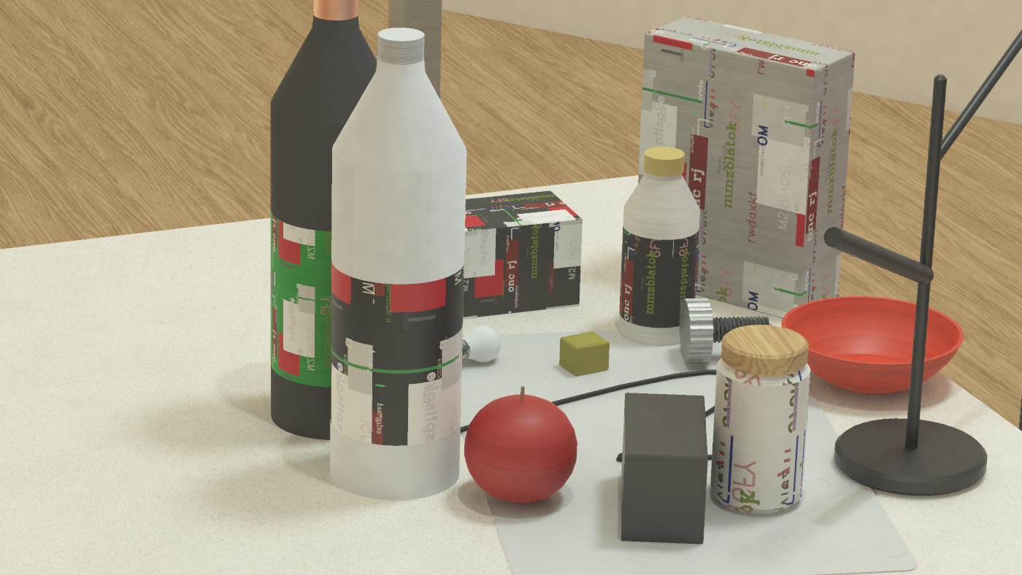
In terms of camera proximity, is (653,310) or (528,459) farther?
(653,310)

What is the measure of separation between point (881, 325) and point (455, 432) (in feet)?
1.329

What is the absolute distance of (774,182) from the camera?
2.405 meters

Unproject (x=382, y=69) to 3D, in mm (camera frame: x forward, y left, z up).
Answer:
(2038, 83, 140)

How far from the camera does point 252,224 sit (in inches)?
102.40

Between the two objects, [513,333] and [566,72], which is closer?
[513,333]

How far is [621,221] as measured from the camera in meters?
2.631

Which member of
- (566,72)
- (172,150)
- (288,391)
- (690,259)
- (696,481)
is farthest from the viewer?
(566,72)

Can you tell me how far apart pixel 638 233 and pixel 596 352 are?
99 mm

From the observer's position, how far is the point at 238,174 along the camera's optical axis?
205.18 inches

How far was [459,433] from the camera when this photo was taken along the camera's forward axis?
2.136 metres

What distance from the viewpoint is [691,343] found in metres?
2.320

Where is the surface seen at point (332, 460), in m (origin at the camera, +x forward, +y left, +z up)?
(2.136, 0.121, -0.117)

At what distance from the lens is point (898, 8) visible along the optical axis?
5.626 meters

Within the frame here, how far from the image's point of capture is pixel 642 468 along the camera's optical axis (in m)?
2.041

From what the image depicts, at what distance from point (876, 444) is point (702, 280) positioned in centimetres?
32.7

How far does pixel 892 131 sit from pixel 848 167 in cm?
22.0
